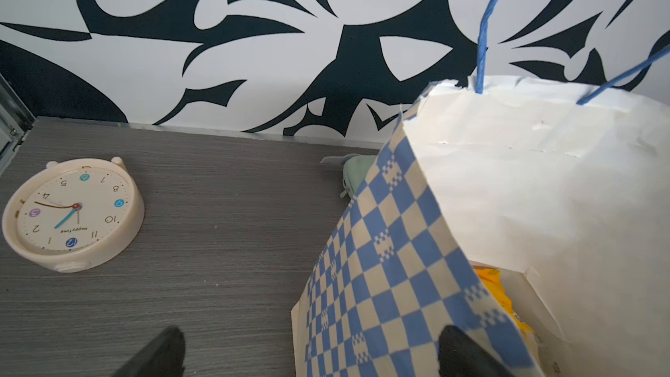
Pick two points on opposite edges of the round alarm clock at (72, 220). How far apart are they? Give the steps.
Actual span: about 13.2 cm
Opposite edges: (68, 161), (77, 270)
Apparent span = sqrt((77 - 68)^2 + (270 - 161)^2) = 109 px
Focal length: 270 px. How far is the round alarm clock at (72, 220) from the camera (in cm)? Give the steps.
Depth = focal length * actual span / apparent span = 270 * 13.2 / 109 = 32.7 cm
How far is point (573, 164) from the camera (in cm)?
22.1
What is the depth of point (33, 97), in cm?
41.2
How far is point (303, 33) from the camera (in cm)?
37.4
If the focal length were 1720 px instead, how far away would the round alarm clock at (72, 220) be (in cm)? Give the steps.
Depth = focal length * actual span / apparent span = 1720 * 13.2 / 109 = 208.3 cm
